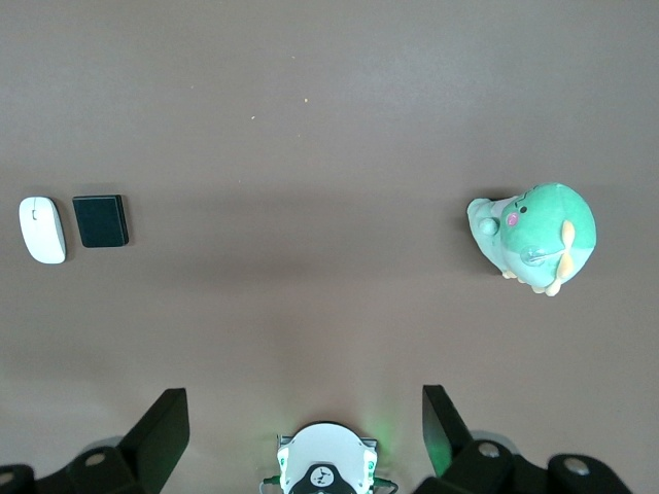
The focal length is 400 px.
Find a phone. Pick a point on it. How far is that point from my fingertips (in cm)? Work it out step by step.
Where the fingertips would meet: at (305, 393), depth ≈ 16.4 cm
Phone: at (100, 221), depth ≈ 63.1 cm
Ahead = object depth - fingertip depth = 63.1 - 16.4 = 46.7 cm
Right of the fingertips ≈ -35.9 cm
Down from the fingertips ≈ -10.3 cm
Total distance = sqrt(ahead^2 + right^2 + down^2) = sqrt(46.7^2 + (-35.9)^2 + (-10.3)^2) = 59.8 cm
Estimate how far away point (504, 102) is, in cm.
56.6
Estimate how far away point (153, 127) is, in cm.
60.0
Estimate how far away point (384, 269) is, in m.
0.648
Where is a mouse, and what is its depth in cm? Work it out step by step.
Location: (43, 230)
Opposite edges: (34, 197), (50, 264)
Size in pixels = sqrt((50 - 34)^2 + (264 - 197)^2) = 69 px
True size ≈ 11.3 cm
Distance = focal length * true size / size in pixels = 400 * 11.3 / 69 = 65.5 cm
